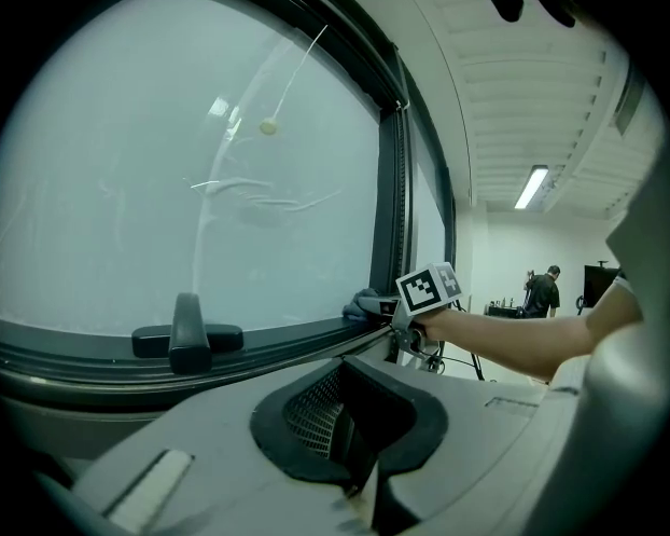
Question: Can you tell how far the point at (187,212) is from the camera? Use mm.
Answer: 147 mm.

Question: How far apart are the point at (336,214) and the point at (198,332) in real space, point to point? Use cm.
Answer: 31.4 cm.

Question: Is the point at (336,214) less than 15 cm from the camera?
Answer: No.

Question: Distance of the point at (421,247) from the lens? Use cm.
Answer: 85.3 cm.

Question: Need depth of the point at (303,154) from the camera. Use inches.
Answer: 10.2 in.

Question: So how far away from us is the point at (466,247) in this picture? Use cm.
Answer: 209.3 cm.

